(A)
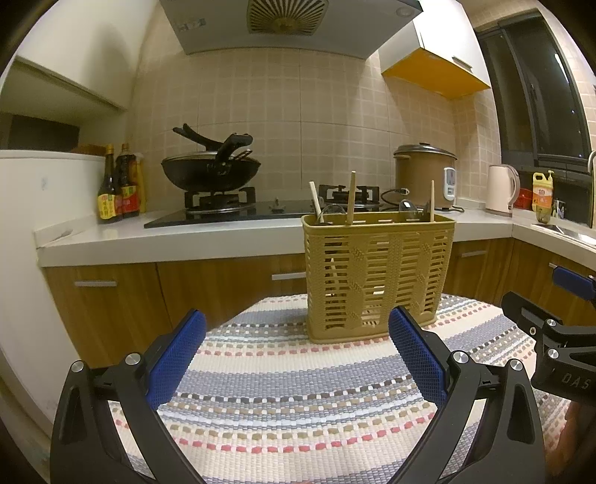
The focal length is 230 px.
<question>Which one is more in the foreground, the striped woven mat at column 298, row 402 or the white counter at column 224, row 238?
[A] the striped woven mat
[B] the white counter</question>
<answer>A</answer>
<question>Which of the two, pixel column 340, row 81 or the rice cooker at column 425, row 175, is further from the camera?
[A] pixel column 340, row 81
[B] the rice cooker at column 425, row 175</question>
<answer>A</answer>
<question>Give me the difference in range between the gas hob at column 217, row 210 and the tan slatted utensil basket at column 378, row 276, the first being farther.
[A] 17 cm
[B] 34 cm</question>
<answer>B</answer>
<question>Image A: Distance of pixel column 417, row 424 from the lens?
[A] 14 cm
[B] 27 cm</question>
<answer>A</answer>
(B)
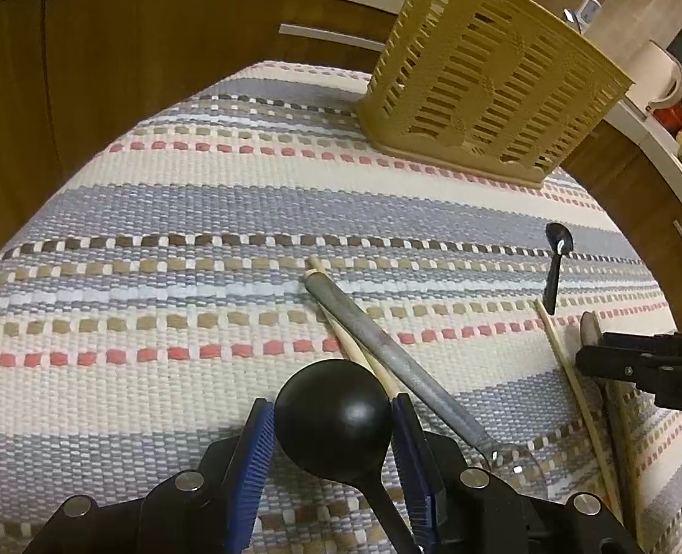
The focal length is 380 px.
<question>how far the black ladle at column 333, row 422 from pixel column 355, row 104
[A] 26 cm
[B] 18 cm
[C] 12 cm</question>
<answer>A</answer>
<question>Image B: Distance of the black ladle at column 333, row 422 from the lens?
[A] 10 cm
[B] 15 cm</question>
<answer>A</answer>
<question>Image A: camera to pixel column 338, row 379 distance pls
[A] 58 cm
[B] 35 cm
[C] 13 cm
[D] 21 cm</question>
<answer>D</answer>
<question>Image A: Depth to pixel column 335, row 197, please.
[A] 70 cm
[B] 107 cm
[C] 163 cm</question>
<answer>A</answer>
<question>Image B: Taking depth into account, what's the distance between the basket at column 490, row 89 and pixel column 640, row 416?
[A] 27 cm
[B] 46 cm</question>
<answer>A</answer>
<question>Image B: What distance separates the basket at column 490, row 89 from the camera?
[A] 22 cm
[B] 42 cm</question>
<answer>A</answer>
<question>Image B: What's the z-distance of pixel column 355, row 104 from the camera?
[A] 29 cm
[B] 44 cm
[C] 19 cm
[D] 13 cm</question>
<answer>A</answer>
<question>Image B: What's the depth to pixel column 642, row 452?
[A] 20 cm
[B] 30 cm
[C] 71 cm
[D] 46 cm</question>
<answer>A</answer>
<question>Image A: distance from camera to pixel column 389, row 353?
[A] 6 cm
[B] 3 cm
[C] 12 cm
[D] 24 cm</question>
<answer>D</answer>
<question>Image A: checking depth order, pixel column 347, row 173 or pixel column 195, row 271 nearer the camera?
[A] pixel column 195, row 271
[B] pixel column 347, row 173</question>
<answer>A</answer>
